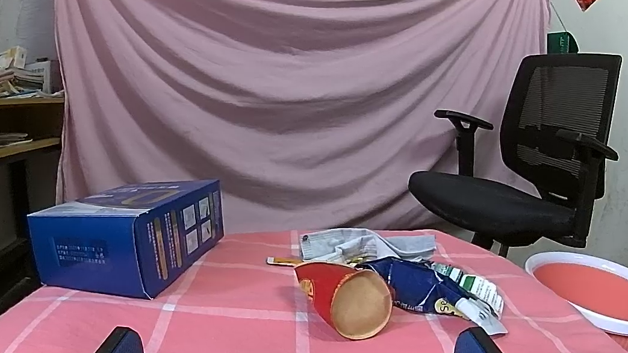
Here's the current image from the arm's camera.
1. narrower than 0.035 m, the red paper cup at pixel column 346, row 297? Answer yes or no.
no
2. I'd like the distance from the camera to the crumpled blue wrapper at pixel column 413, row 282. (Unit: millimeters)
I'd estimate 302 mm.
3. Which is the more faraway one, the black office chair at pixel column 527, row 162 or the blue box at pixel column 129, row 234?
The black office chair is further away.
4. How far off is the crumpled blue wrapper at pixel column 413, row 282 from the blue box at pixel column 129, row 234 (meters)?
Around 0.238 m.
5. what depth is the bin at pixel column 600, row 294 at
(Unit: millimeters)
I'd say 492 mm.
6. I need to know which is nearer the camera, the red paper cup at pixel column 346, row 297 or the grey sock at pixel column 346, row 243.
The closer one is the red paper cup.
